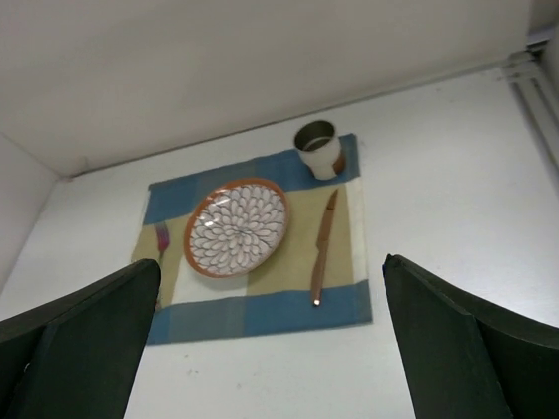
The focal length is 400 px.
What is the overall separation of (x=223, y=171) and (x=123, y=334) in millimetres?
724

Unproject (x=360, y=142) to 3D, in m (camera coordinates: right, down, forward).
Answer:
(0.151, -0.125, 0.732)

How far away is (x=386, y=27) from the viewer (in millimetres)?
697

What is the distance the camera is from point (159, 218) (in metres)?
0.81

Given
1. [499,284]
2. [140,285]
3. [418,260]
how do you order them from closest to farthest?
[140,285] → [499,284] → [418,260]

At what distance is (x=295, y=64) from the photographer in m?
0.77

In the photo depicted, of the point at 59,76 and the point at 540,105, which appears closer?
the point at 540,105

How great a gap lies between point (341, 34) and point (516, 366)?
2.416 feet

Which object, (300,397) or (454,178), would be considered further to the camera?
(454,178)

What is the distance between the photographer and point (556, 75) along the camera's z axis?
0.68m

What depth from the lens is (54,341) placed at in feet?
0.27

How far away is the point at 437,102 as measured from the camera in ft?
2.36

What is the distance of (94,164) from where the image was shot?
1.04 metres

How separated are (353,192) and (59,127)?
725 mm

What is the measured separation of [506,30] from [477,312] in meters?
0.78

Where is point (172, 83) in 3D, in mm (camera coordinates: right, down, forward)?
(-222, -261, 818)

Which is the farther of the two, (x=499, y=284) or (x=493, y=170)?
(x=493, y=170)

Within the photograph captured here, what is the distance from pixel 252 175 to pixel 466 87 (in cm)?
43.1

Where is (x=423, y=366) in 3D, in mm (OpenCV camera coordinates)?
(40, 44, 108)

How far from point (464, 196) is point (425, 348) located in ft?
1.78

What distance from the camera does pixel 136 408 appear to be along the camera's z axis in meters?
0.59

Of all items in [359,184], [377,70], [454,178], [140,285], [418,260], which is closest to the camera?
[140,285]

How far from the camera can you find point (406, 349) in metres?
0.12
